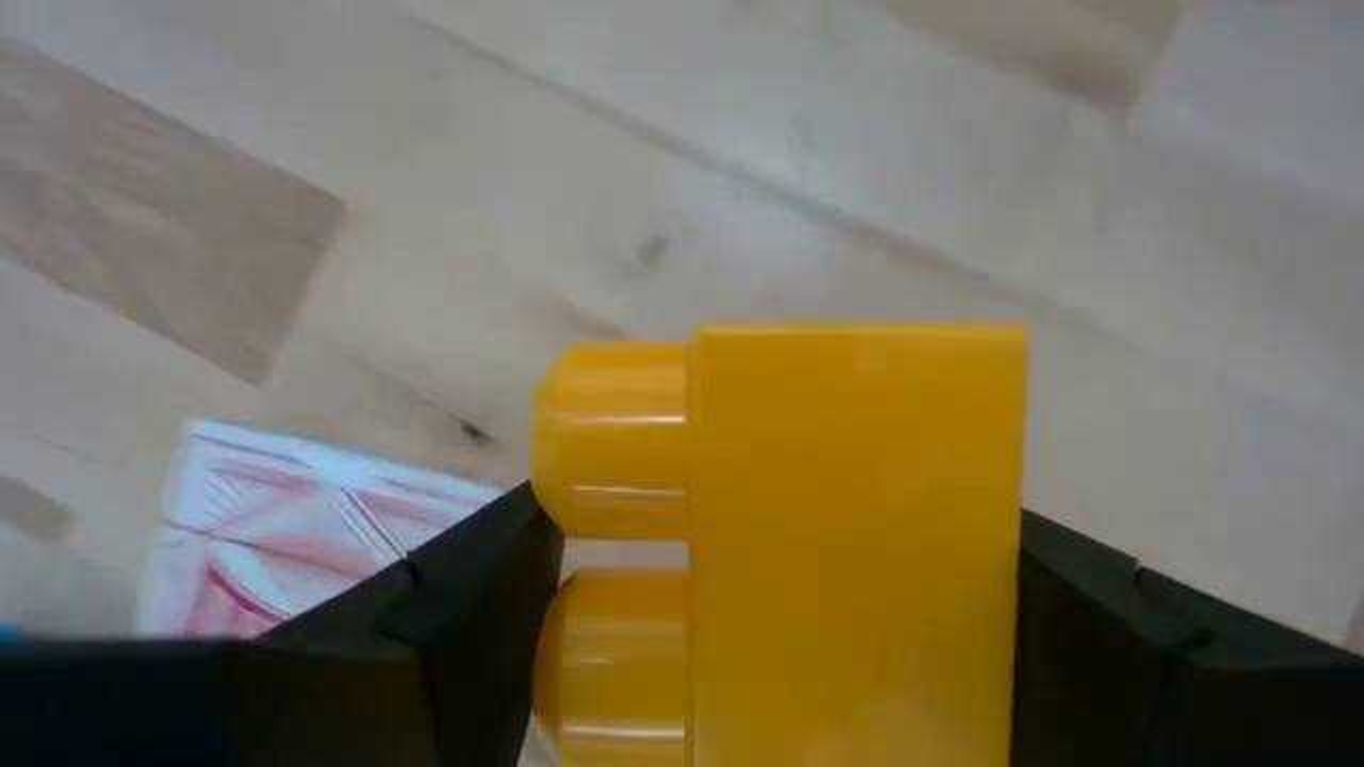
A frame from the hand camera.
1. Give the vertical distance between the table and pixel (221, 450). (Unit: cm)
Its height is 1.9 cm.
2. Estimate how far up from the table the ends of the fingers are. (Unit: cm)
The drop is 3.9 cm.
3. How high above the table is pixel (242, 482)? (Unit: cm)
It's 1.9 cm up.
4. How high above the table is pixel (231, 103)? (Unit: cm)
Its height is 0.0 cm.
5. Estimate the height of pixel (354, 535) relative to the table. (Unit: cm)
It's 2.0 cm up.
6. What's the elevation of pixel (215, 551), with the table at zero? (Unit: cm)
Its height is 1.9 cm.
